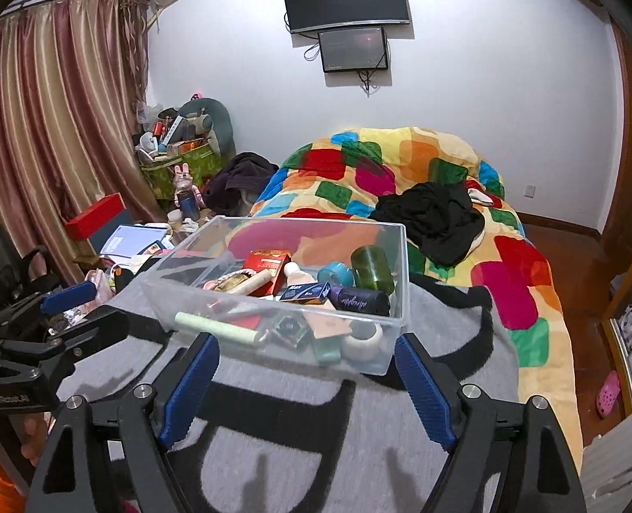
[INFO] closer to viewer the spot at [288, 330] vs the spot at [426, 151]: The spot at [288, 330].
[INFO] depth at the spot at [311, 361]: 9 inches.
[INFO] the spot at [130, 304] distance from viewpoint: 12 inches.
